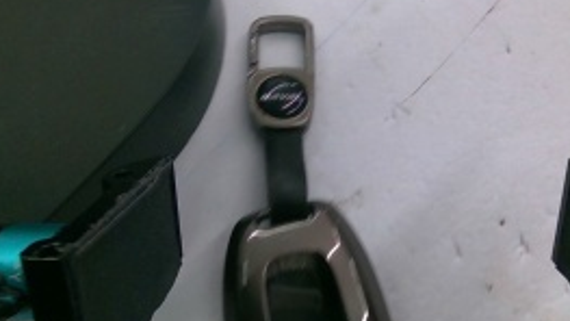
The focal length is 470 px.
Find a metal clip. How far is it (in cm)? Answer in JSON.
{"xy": [280, 87], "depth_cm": 14.5}
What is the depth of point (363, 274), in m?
0.118
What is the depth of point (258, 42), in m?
0.158
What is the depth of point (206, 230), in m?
0.137
